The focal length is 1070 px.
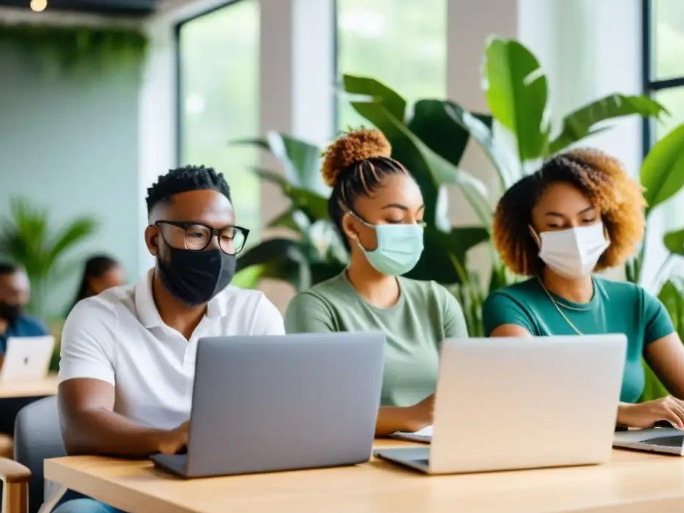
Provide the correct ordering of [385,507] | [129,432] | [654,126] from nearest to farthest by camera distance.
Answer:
[385,507] → [129,432] → [654,126]

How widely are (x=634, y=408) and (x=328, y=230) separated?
2.52 metres

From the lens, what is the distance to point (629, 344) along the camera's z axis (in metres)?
2.52

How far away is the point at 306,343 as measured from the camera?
1.64 m

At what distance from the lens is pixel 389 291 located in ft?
8.11

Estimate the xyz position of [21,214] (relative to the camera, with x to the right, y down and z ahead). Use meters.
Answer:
(-2.29, -0.30, 7.66)

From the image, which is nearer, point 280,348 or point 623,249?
point 280,348

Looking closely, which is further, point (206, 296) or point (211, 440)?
point (206, 296)

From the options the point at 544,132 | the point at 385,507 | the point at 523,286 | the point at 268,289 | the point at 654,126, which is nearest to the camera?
the point at 385,507

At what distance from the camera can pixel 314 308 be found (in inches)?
92.9

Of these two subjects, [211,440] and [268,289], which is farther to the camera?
[268,289]

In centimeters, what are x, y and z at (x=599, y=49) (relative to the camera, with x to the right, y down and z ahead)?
(110, -89, 461)

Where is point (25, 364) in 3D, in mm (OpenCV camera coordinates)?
(-1248, 426, 4242)

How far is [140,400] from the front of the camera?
2.10 m

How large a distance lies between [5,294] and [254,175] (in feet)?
7.87

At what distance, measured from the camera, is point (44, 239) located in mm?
7792

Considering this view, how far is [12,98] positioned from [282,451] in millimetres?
6747

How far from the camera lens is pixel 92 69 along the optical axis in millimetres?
8082

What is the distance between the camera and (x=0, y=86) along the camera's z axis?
7.80 meters

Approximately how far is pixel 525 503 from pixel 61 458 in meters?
0.84

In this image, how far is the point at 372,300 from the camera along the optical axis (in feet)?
8.03

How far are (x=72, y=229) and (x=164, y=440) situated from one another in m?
6.23

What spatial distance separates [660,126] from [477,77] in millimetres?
812
